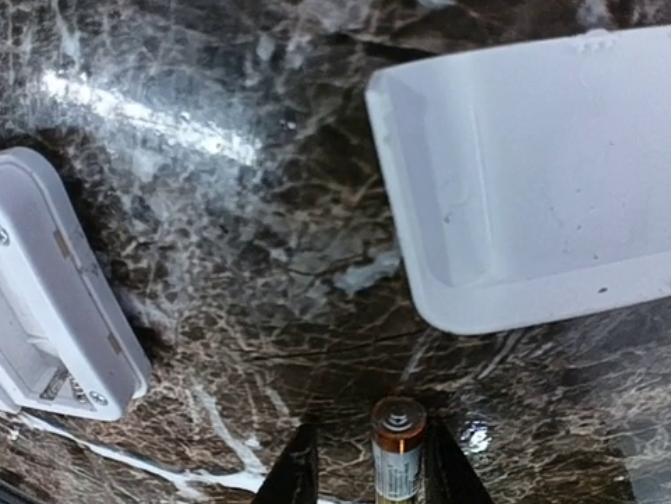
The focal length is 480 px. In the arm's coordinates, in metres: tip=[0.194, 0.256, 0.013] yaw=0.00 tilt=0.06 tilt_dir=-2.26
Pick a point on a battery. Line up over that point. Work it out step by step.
Battery: pixel (399, 416)
Where the gripper would land: (370, 443)
Error right in the picture: about 0.005 m
Error up in the picture: about 0.014 m
Picture right, in the arm's axes = (cos(yaw), sin(yaw)) = (cos(0.00), sin(0.00)) = (1.000, 0.000)
Picture up, in the arm's axes = (-sin(yaw), cos(yaw)) = (0.000, 1.000)
Move = error right * picture right + error up * picture up = 0.005 * (1.000, 0.000) + 0.014 * (0.000, 1.000) = (0.005, 0.014) m
Goal = tip + move = (0.194, 0.256) + (0.005, 0.014) = (0.199, 0.270) m
Length of the move = sqrt(0.005^2 + 0.014^2) = 0.015 m
Already lined up (within 0.02 m)? 0.015 < 0.02, so yes
